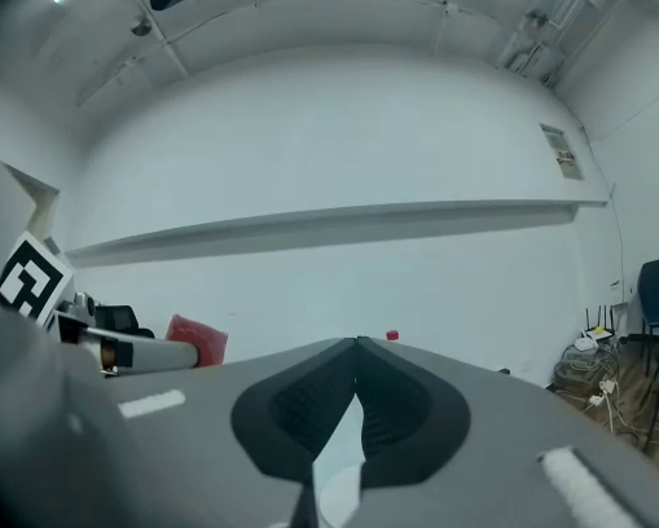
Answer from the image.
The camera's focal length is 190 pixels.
Tell me how far into the scene the plain white wall at 333,140 sits, measured from the camera. Answer in centimetres.
Maybe 98.4 cm.
How far does point 399,171 lie from the point of view of this shot, in centimetres?
It's 92.4 cm away.
I'd like the distance from the camera to point 216,293. Answer in centimetres.
Close to 113.1 cm.
How far is point 443,193 from me, looking through this camera, in centimetres?
Maybe 88.5 cm.
Estimate how far the plain white wall at 333,140 lies from point 260,326 in the physical scene. Answer in centimetres.
I get 112.2 cm.
Can you measure point 378,127 to point 315,309, in centimetres?
roughly 111.0 cm
how far away is point 260,326 from the camera in this shot
Answer in centimetres.
Its depth is about 107.3 cm.
